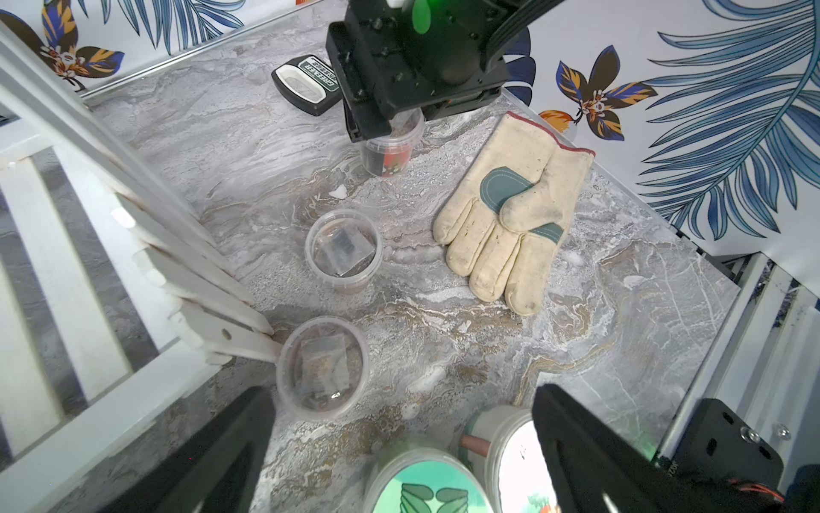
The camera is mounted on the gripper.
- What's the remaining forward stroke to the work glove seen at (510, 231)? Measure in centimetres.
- 23.8 cm.
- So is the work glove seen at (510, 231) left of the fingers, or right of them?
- Right.
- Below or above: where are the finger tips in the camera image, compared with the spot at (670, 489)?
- Above.
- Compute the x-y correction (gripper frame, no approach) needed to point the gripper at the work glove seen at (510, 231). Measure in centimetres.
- 12.3 cm to the right, 5.2 cm down.
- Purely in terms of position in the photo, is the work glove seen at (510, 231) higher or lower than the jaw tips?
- Higher.
